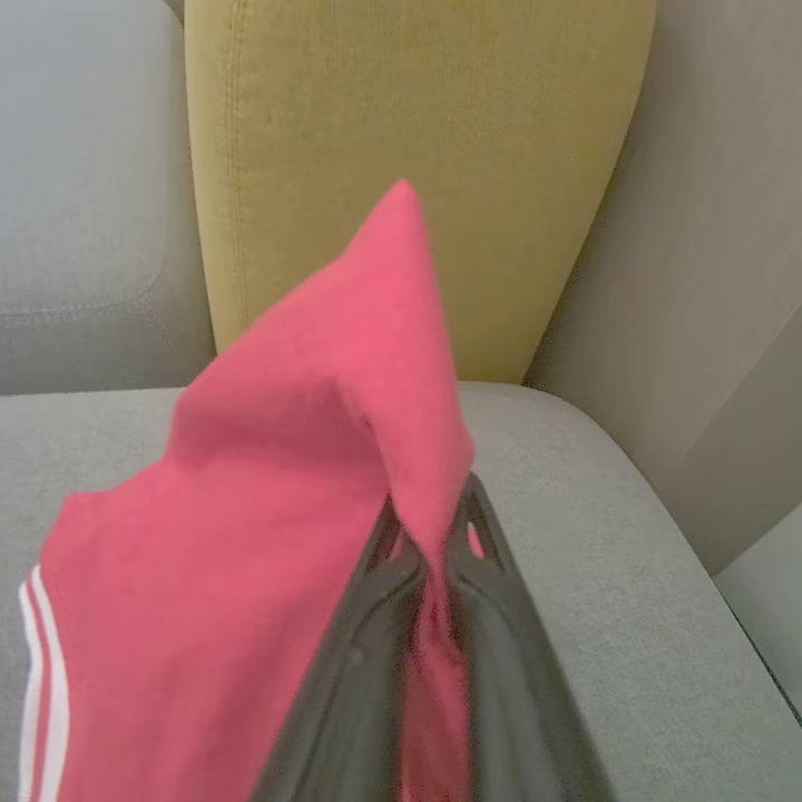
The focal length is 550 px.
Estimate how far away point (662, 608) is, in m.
0.319
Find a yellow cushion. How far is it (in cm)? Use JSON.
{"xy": [466, 96], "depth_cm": 34.0}
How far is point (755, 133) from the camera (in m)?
0.337
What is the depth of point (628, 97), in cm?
37.2
